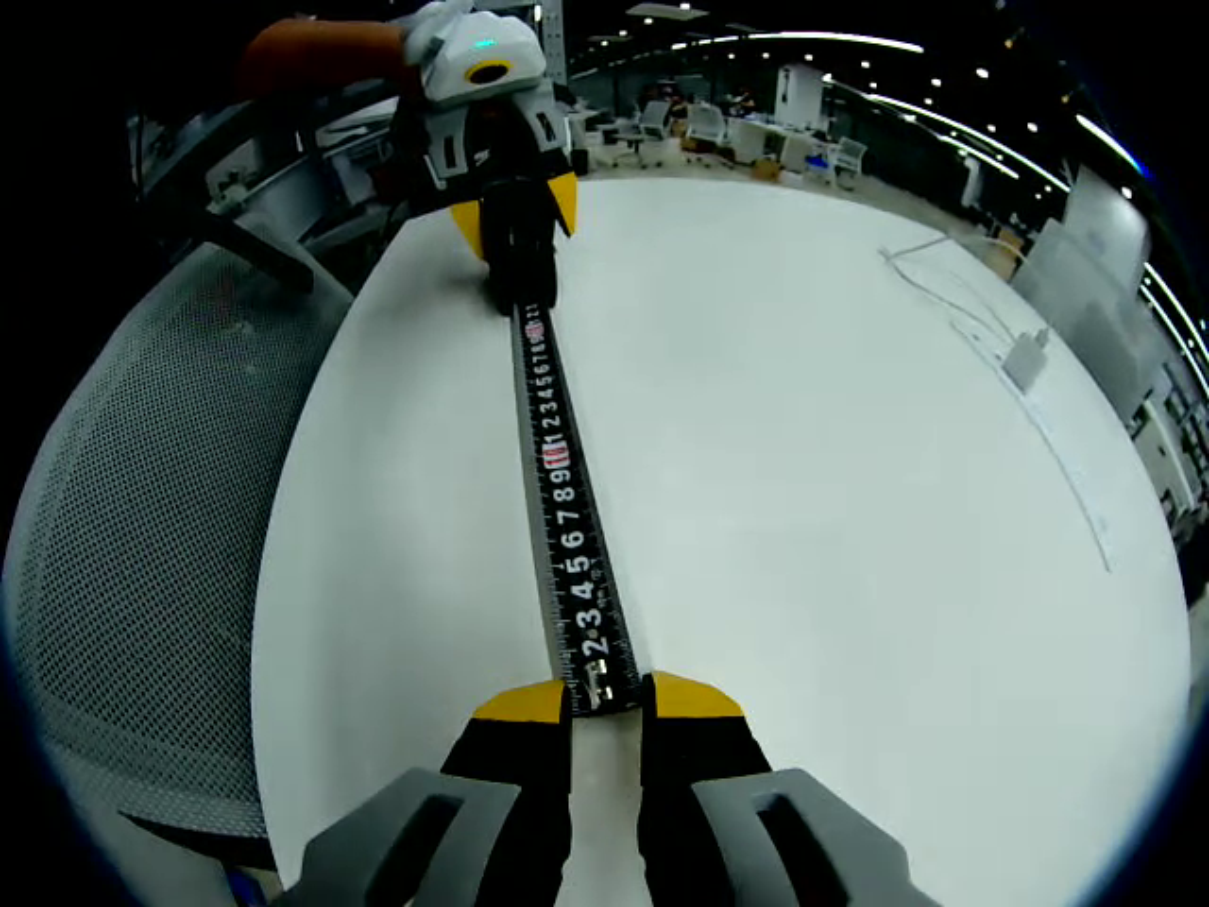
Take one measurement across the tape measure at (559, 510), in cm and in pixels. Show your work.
Real size ≈ 2.4 cm
Endpoints: (534, 517), (594, 502)
Apparent size = √((594 - 534)² + (517 - 502)²) = 62 px
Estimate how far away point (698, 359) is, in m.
0.216
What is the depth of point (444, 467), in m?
0.174
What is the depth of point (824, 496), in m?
0.165
